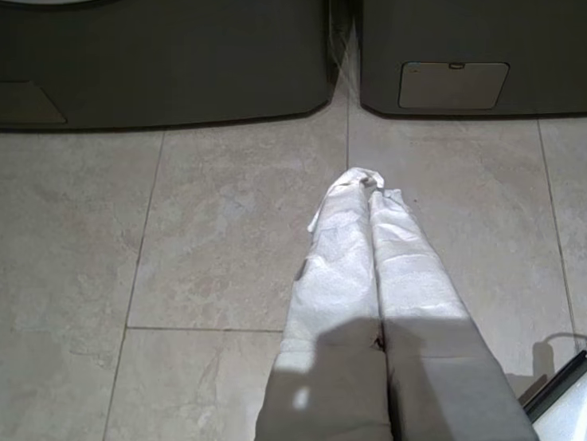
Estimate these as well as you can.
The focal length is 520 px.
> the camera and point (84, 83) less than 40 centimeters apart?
No.
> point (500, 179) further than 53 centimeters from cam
Yes.
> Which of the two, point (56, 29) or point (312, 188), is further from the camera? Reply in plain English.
Point (312, 188).
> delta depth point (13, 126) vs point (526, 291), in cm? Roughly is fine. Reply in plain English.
21 centimeters more distance.
